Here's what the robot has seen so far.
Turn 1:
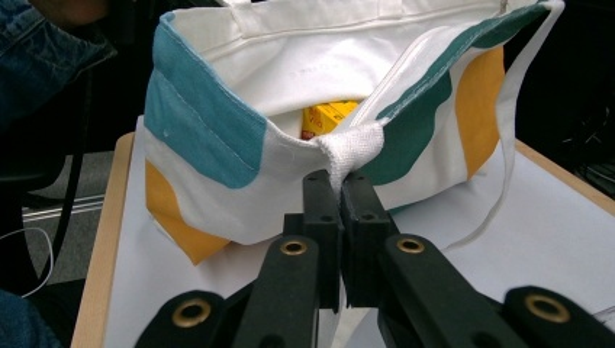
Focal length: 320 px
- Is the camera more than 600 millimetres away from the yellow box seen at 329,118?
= Nope.
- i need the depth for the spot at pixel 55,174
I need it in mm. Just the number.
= 345
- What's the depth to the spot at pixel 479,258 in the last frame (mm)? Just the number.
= 292
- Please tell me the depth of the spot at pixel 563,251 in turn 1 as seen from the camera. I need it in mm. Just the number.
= 304
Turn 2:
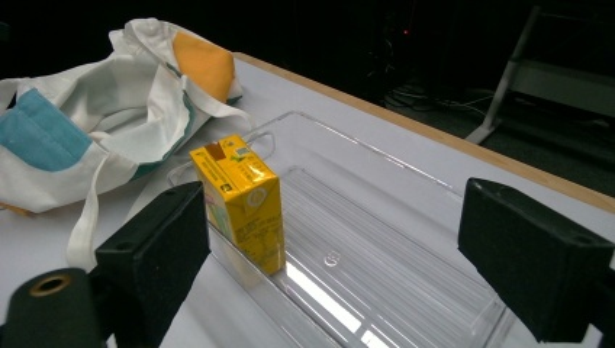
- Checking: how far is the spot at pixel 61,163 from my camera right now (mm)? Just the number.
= 289
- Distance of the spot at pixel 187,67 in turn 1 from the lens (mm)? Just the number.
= 142
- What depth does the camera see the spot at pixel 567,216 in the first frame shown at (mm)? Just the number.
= 341
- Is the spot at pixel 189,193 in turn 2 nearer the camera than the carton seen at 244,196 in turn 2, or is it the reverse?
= spot at pixel 189,193 in turn 2
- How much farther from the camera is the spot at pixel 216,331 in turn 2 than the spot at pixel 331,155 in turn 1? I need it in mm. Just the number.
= 141
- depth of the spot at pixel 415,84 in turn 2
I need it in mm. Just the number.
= 2086
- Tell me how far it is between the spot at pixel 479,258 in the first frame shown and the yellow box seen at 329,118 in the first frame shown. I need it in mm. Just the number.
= 191
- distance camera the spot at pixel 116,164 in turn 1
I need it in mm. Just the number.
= 382
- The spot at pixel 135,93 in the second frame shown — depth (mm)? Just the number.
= 465
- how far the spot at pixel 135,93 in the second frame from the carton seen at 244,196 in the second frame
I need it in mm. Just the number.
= 363
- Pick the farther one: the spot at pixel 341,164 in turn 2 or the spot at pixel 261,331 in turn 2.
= spot at pixel 341,164 in turn 2
